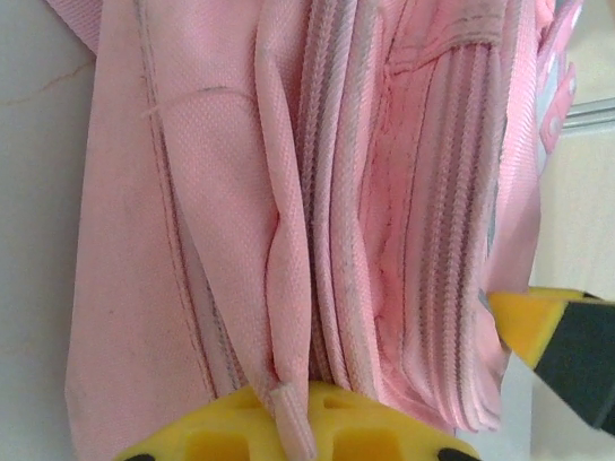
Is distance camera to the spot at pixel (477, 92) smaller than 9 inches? Yes
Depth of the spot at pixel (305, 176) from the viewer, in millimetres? Maybe 85 millimetres.
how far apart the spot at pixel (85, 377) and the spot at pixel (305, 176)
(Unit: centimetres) Best guess: 8.9 centimetres.
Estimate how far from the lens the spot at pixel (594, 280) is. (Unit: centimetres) I'd estimate 69.0 centimetres.
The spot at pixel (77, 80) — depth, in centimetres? Roughly 14.6 centimetres from the viewpoint.
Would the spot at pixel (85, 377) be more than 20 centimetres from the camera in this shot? No
